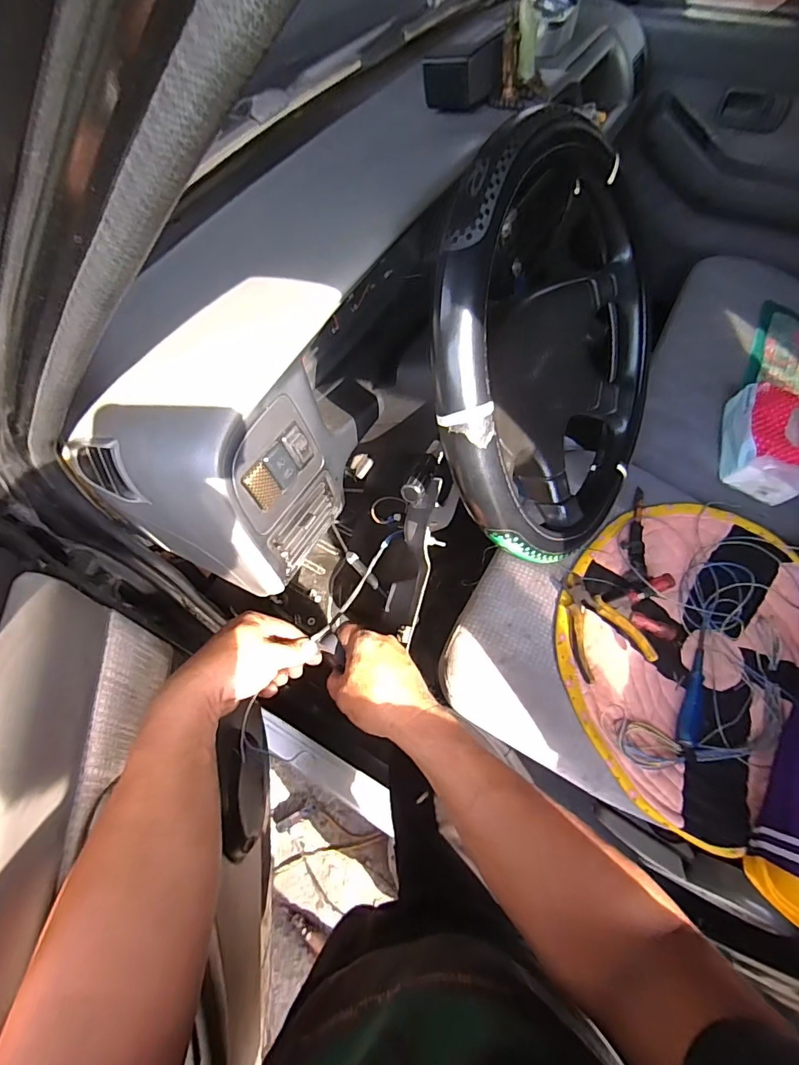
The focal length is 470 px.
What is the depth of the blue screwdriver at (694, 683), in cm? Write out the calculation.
Opposite edges: (702, 630), (686, 750)
Actual span across the view ≈ 17.3 cm
Span in pixels = √((702 − 686)² + (750 − 630)²) = 121 px
Depth = focal length × actual span ÷ span in pixels = 470 × 17.3 ÷ 121 = 67.2 cm
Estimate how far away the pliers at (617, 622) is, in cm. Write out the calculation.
Opposite edges: (565, 587), (592, 680)
Actual span across the view ≈ 13.9 cm
Span in pixels = √((592 − 565)² + (680 − 587)²) = 97 px
Depth = focal length × actual span ÷ span in pixels = 470 × 13.9 ÷ 97 = 67.4 cm
